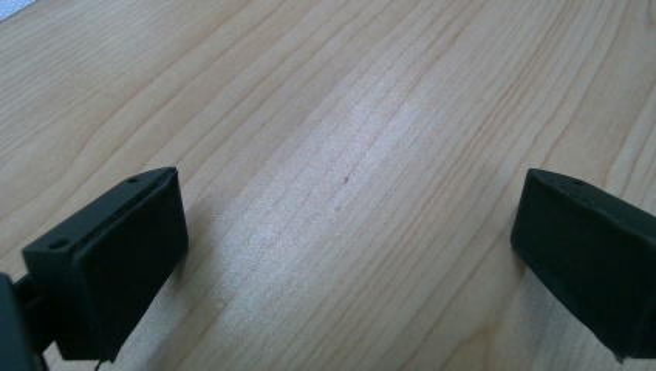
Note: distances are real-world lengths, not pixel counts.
The direct distance between the spot at 321,308 and the spot at 379,200 works out to 0.036 metres.
The spot at 379,200 lies at roughly 0.102 metres from the camera.
In this image, the depth of the spot at 307,336 is roughly 0.087 metres.
